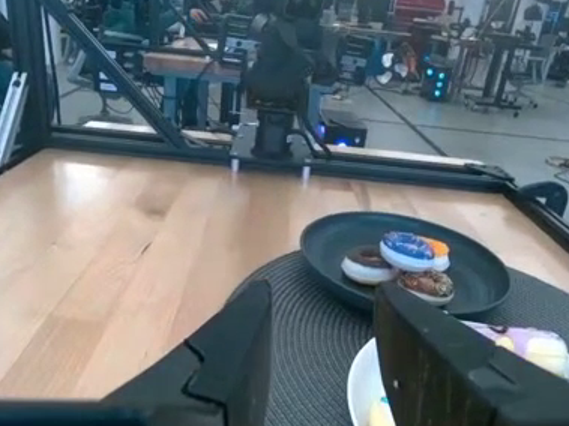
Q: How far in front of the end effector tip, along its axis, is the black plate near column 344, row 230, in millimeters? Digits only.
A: 384
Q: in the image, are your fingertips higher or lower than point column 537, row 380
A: Higher.
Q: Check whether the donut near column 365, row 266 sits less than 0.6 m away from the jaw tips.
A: Yes.
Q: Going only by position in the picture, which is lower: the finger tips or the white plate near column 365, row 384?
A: The white plate near column 365, row 384.
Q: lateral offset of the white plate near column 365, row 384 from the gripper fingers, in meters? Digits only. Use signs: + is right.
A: 0.048
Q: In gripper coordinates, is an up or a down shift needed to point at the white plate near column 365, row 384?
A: down
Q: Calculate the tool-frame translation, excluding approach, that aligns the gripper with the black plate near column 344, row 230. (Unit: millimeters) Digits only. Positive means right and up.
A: (63, -117)
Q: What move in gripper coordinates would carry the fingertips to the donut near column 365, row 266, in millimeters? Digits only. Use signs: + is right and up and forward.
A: (71, -120, 300)
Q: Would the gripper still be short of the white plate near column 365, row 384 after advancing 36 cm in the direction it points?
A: No.
